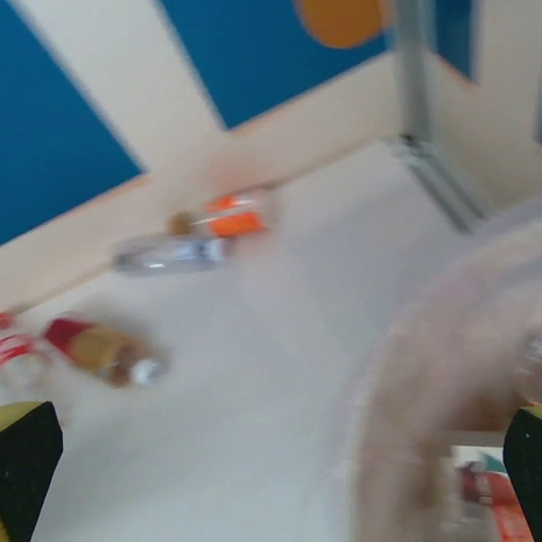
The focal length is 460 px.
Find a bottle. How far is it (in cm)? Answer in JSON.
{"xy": [152, 255], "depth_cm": 67.7}
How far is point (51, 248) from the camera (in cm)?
69.1
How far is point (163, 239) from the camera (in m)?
0.696
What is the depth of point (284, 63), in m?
0.585
